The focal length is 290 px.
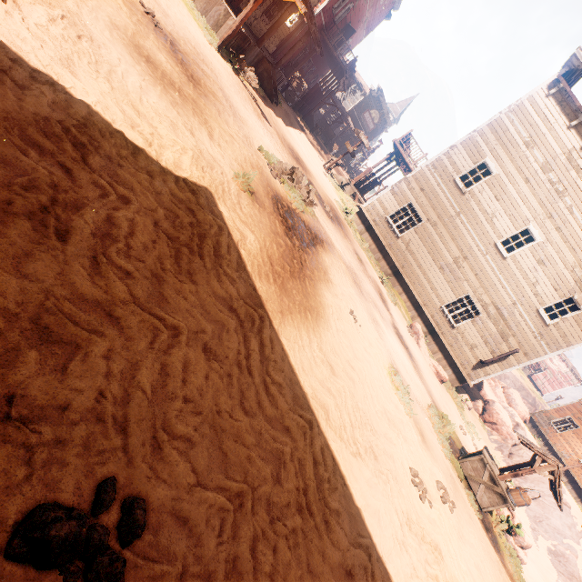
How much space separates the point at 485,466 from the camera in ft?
27.6

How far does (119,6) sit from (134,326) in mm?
6437

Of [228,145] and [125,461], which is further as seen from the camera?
[228,145]

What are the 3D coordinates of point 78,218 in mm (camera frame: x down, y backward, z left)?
(-561, -2260, 1649)

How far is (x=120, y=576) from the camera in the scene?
138cm

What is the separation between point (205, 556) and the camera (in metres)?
1.81

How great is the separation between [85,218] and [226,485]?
2318mm

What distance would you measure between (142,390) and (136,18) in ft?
23.6

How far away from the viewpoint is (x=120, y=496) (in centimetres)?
162

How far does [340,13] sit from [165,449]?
2959 cm

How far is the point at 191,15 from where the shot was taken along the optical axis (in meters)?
9.80

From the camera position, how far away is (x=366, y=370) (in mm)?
5988

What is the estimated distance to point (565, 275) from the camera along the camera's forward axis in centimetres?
1437

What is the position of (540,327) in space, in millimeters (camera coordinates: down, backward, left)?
(1906, -15062, -12921)

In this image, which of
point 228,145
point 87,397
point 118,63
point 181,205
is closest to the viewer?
point 87,397

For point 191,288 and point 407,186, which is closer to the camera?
point 191,288

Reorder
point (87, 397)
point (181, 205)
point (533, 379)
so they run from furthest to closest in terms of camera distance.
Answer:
point (533, 379) → point (181, 205) → point (87, 397)

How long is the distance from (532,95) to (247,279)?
18067 millimetres

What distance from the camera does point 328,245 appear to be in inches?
354

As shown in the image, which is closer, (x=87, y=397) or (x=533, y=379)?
(x=87, y=397)

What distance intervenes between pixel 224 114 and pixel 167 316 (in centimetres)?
659

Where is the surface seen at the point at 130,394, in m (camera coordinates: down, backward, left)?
(0.68, -1.93, 1.06)

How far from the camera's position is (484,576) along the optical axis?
217 inches
